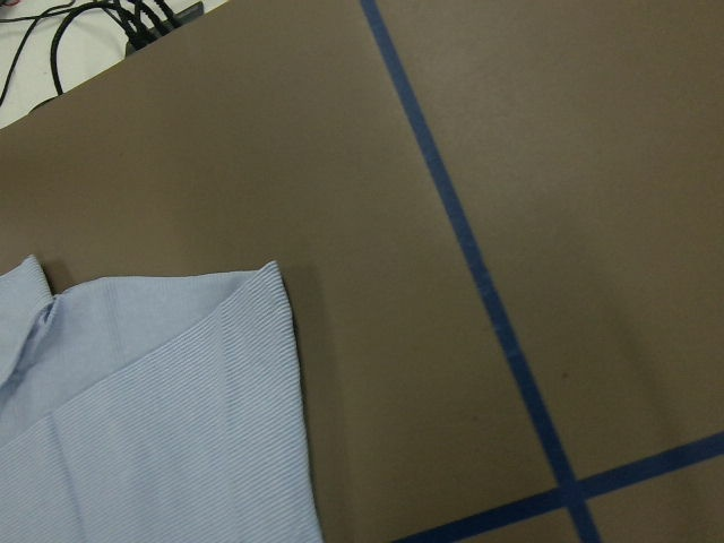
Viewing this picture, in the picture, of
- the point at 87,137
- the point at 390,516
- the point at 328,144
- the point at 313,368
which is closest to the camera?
the point at 390,516

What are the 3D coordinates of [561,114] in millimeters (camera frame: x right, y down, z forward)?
(120, -94, 317)

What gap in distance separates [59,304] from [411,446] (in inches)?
10.62

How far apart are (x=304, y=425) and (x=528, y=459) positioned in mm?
129

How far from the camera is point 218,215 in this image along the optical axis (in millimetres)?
369

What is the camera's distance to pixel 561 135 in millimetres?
315

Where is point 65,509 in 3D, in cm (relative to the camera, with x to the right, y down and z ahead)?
(-20.0, 16.1, 35.0)

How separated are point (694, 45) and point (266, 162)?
10.80 inches

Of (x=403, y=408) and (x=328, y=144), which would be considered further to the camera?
(x=328, y=144)

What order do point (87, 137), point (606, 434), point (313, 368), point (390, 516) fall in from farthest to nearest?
1. point (87, 137)
2. point (313, 368)
3. point (390, 516)
4. point (606, 434)

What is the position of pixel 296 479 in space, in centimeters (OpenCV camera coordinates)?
(-3.9, 12.2, 30.6)

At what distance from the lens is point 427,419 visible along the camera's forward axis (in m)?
0.303

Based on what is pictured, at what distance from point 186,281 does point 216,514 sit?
0.499 feet

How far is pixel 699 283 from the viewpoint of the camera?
0.916ft

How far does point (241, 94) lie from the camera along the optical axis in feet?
1.257

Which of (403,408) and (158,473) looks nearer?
(403,408)

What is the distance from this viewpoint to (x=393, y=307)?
1.056 ft

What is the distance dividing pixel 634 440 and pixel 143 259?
0.333 meters

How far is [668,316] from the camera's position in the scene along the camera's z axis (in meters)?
0.280

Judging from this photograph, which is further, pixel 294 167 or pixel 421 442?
pixel 294 167

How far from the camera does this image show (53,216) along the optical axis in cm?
40.8

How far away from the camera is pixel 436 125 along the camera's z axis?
338mm

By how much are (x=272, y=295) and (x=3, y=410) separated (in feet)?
0.754
